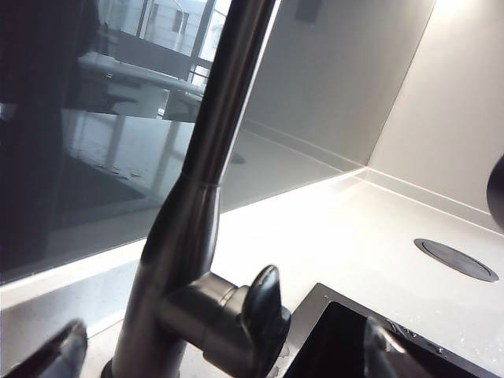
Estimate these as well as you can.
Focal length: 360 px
Operator: How far ahead of the fingertips is the faucet, measured along the gripper's pointing direction?
Robot: 7.5 cm.
Operator: need to line the fingers up with the faucet, which way, left or right?
Robot: Left.
